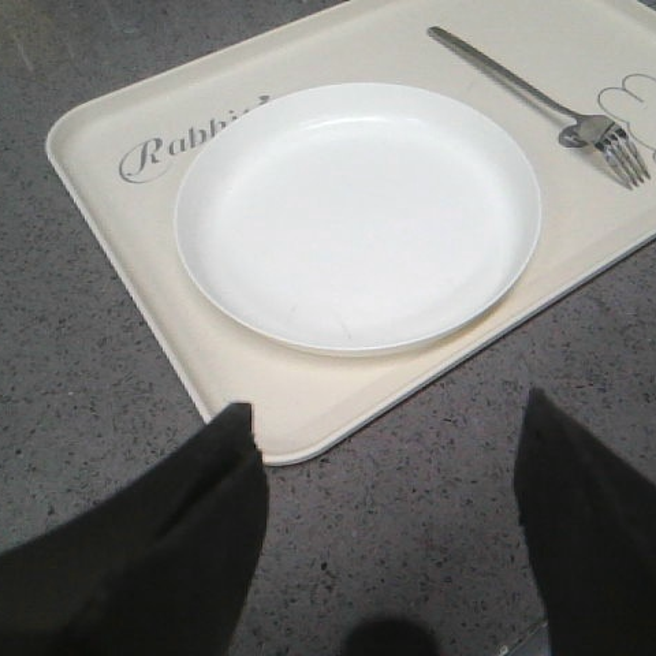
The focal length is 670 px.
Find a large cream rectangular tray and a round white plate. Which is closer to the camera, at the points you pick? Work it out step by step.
Large cream rectangular tray: pixel (120, 151), depth: about 38.9 cm
Round white plate: pixel (356, 219), depth: about 35.3 cm
Comparison: 35.3 < 38.9
Closer to the camera: round white plate
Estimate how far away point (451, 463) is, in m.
0.28
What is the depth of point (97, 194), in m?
0.37
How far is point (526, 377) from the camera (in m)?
0.30
